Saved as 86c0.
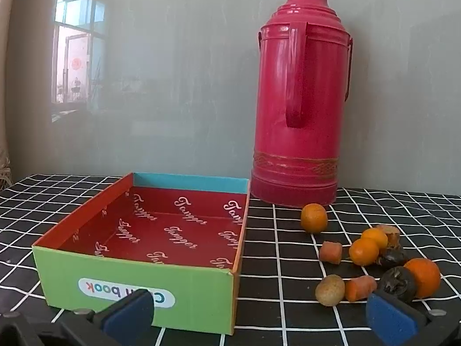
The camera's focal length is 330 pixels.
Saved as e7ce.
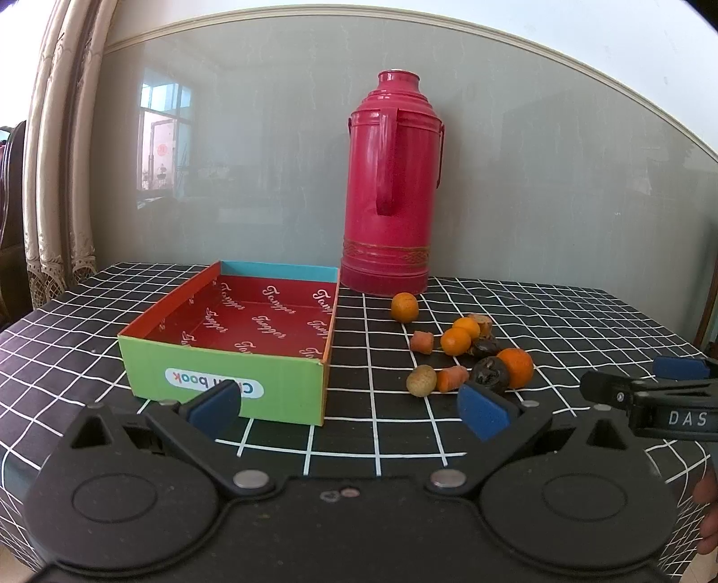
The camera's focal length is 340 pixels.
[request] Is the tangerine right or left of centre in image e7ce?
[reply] right
